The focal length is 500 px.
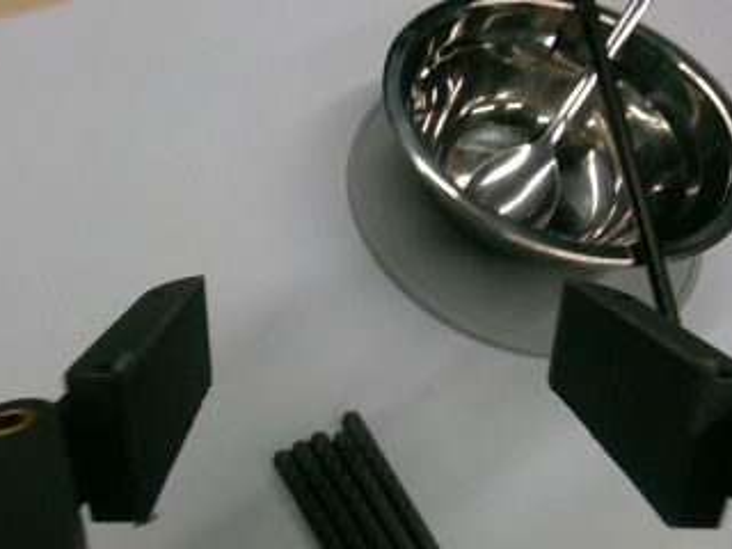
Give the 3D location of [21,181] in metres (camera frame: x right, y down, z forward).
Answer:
(-0.144, -0.039, 0.198)

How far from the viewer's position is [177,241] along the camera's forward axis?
195mm

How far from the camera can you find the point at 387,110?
17.3 centimetres

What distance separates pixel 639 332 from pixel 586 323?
1.2 cm

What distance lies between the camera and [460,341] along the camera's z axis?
0.628 feet

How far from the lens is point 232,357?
0.576 feet

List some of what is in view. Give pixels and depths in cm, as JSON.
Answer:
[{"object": "bowl", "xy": [570, 138], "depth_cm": 22.6}, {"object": "spoon", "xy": [527, 161], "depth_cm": 21.0}, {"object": "black sticks", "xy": [357, 486], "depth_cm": 15.9}]

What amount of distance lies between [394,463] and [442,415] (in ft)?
0.080

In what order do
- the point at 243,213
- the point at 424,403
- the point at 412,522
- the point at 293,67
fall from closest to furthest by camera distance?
the point at 412,522, the point at 424,403, the point at 243,213, the point at 293,67

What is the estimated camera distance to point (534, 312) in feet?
0.645

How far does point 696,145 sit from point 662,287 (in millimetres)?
88

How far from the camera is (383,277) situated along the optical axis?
200mm

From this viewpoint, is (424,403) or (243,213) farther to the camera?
(243,213)

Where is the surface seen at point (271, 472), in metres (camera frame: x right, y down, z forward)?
(-0.031, 0.064, 0.160)

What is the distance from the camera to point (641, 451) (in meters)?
0.076

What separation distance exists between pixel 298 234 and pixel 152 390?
0.137 metres

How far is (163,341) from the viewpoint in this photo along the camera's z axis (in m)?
0.075

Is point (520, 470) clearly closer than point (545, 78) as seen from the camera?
Yes
